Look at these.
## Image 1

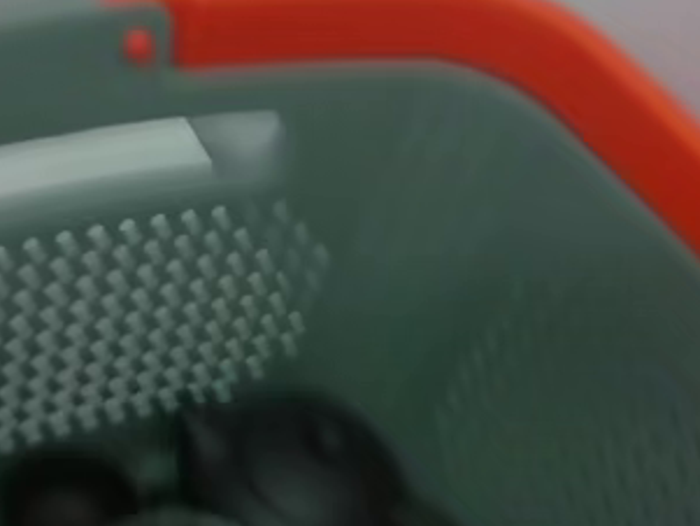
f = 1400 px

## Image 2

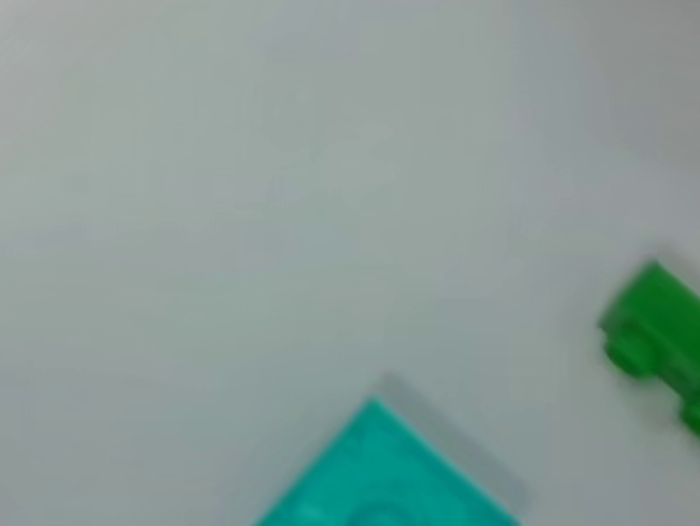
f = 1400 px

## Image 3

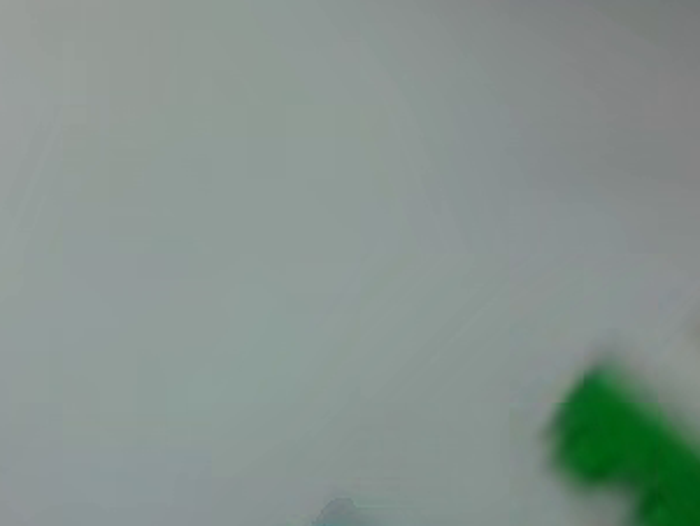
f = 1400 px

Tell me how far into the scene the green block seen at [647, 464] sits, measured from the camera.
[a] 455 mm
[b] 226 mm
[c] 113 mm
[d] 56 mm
b
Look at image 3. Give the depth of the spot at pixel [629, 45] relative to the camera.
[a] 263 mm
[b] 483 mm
a
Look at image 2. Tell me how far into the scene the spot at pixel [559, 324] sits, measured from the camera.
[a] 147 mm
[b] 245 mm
b
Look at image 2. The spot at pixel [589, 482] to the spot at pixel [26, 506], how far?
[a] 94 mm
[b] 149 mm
a
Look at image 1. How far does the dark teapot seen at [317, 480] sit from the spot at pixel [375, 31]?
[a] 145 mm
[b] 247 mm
a
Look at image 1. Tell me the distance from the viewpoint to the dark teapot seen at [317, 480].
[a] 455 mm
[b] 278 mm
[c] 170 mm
a
